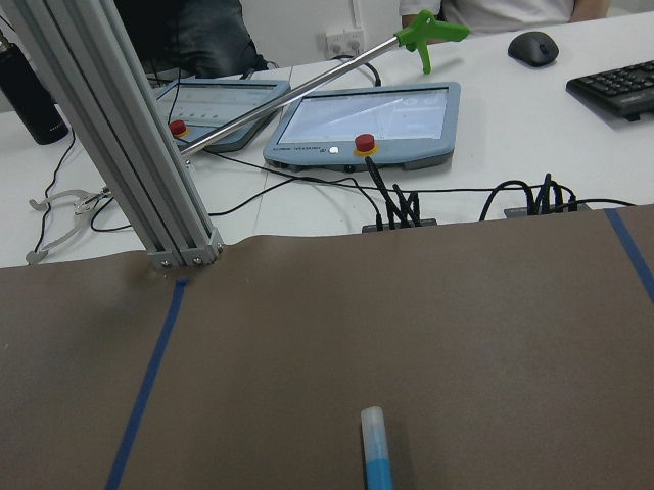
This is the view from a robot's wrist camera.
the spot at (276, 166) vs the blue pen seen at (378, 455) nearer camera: The blue pen seen at (378, 455)
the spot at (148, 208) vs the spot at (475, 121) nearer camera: The spot at (148, 208)
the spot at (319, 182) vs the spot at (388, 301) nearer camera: The spot at (388, 301)
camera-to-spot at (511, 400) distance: 32 centimeters
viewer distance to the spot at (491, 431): 31 centimeters
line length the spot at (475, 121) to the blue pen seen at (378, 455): 60 centimeters
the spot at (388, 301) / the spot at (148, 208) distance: 23 centimeters
